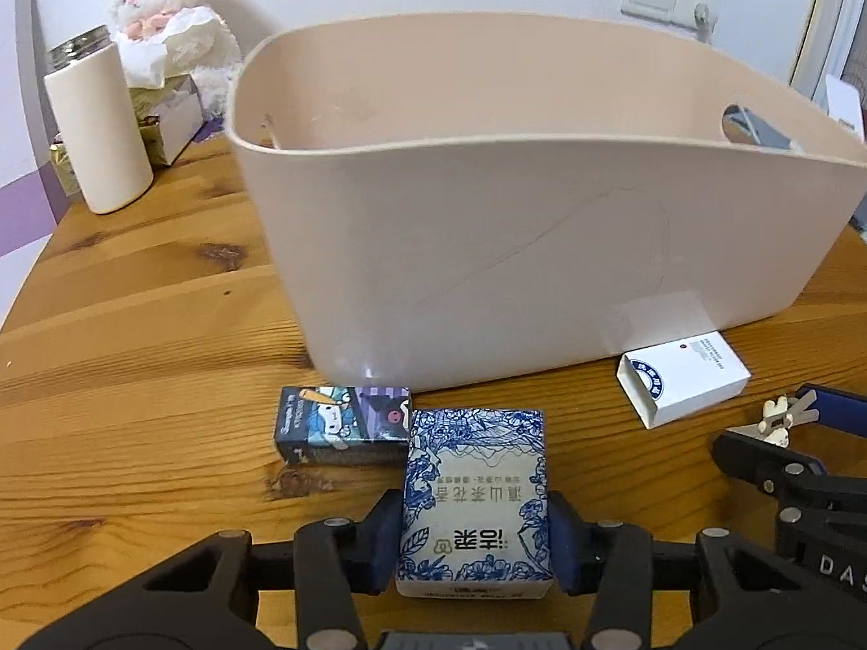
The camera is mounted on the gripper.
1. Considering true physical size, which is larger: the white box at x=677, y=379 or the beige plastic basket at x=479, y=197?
the beige plastic basket
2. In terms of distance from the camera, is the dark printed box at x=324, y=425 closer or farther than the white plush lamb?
closer
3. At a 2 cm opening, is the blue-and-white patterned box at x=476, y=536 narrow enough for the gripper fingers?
nope
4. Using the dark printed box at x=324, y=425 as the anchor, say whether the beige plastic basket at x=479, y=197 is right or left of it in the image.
right
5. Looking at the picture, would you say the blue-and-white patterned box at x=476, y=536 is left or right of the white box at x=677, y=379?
left
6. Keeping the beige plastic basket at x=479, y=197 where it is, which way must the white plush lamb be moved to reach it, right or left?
right
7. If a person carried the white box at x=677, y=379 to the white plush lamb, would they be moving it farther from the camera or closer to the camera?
farther
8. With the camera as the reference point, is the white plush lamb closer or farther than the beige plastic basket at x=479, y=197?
farther
